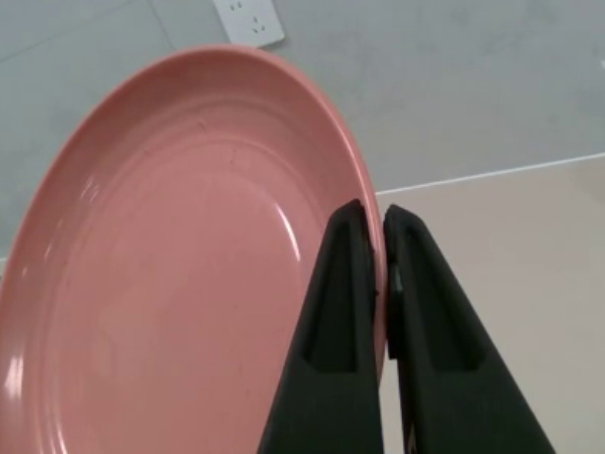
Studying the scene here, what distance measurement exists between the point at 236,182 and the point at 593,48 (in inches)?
24.40

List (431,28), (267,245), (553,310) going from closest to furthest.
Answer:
(267,245)
(553,310)
(431,28)

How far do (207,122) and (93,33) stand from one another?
0.742 metres

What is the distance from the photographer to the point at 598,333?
0.378m

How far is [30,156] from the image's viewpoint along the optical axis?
1.029 metres

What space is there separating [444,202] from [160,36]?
494 mm

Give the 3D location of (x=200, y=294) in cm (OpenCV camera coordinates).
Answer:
(-3.4, 2.3, 17.3)

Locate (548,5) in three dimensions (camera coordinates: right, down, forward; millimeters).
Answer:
(301, -272, 596)

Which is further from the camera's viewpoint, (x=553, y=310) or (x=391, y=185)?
(x=391, y=185)

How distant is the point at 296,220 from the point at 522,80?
2.020 feet

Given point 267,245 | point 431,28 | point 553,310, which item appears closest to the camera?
point 267,245

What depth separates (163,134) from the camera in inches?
7.74

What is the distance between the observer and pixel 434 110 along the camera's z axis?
722 millimetres

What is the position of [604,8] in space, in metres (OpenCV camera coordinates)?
(0.362, -0.263, 0.579)

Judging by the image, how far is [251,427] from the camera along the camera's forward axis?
14.7cm

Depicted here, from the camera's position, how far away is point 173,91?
19.0 centimetres

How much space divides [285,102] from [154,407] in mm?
109

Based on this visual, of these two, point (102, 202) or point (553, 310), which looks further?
point (553, 310)

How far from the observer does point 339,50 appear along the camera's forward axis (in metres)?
0.710

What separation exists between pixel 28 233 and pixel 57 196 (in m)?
0.019

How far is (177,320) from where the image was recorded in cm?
17.5

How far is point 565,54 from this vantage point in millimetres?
623

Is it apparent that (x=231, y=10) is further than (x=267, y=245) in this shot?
Yes
